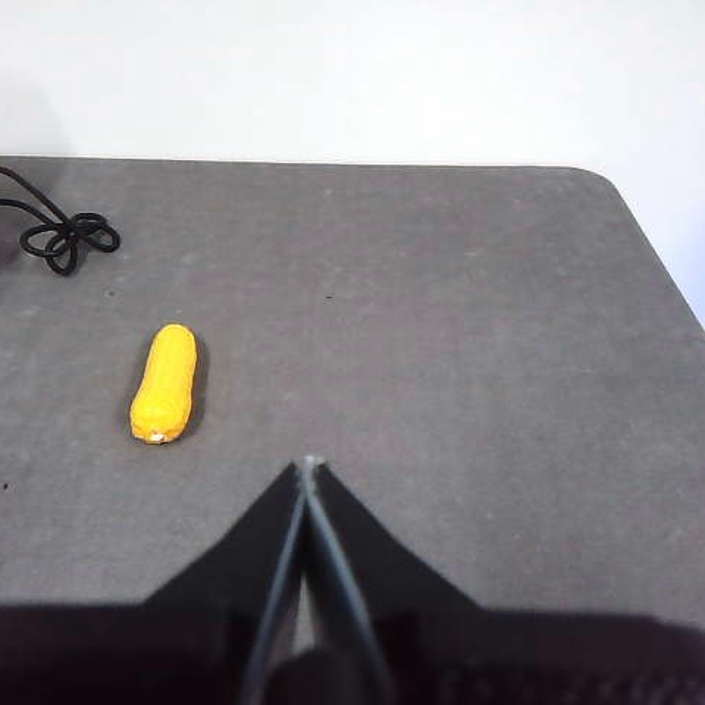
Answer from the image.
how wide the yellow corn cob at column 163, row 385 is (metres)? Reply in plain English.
The true width of the yellow corn cob at column 163, row 385 is 0.044 metres.
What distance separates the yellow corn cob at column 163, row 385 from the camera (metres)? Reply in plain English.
The camera is separated from the yellow corn cob at column 163, row 385 by 0.533 metres.
